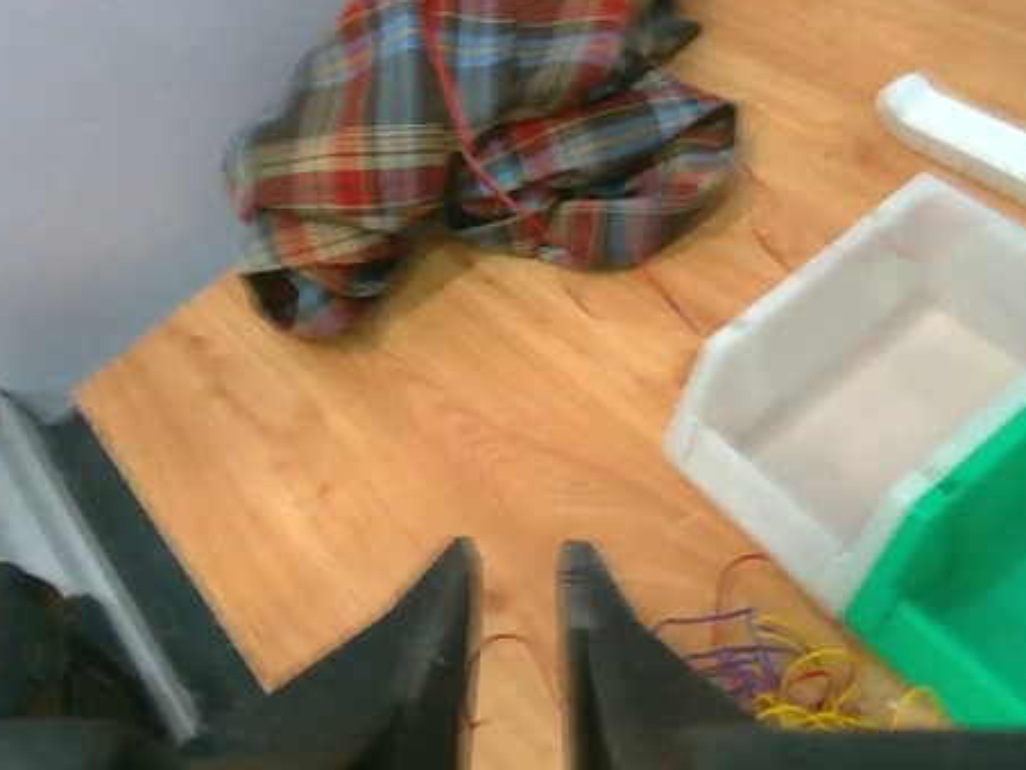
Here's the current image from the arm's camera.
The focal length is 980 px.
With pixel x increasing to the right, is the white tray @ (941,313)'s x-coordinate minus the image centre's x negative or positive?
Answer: positive
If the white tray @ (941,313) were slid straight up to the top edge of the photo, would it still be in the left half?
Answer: no
